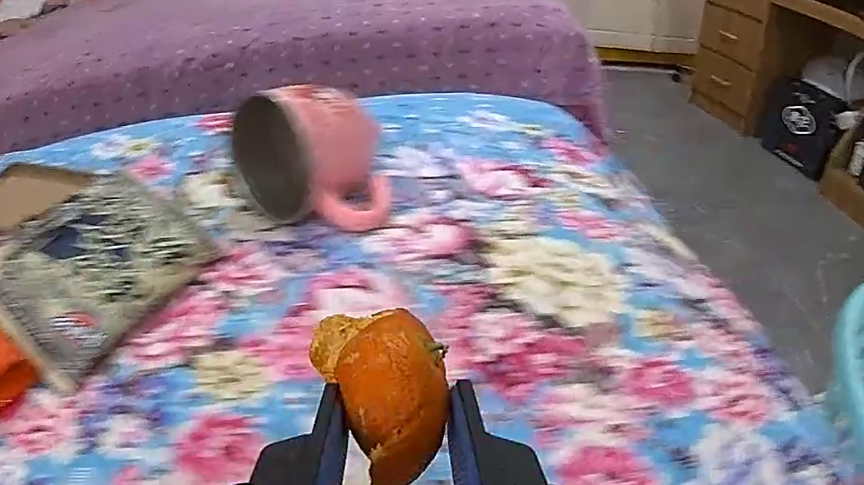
Input: 150 mm of clearance, enough for the pink mug? (yes/no)
Output: yes
Input: How much distance separates the camera from the floral bedspread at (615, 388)? (Unit: millimeters)
Output: approx. 202 mm
Input: I want to know how far the pink mug is from the camera. (Unit: millimeters)
Output: approx. 323 mm
Input: how far apart the floral bedspread at (615, 388) and the pink mug at (277, 144)
(Unit: millimeters)
Output: approx. 238 mm
